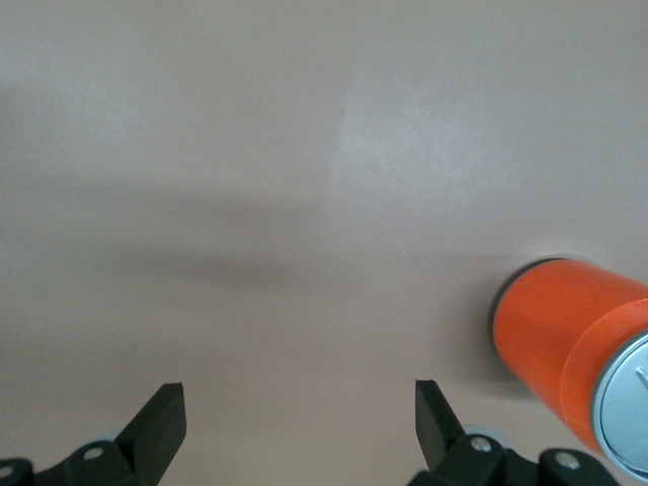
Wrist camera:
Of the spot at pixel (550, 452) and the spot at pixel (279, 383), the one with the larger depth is the spot at pixel (279, 383).
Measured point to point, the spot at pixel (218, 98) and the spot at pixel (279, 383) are 394 millimetres apart.
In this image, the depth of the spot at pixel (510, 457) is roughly 104 millimetres.
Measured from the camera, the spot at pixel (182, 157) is 503 millimetres away.
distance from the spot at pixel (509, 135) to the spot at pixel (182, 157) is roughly 419 millimetres
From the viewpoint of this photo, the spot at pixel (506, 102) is 488 millimetres away.
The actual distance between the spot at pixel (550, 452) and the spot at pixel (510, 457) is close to 10 millimetres.
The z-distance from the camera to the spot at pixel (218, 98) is 490 millimetres.
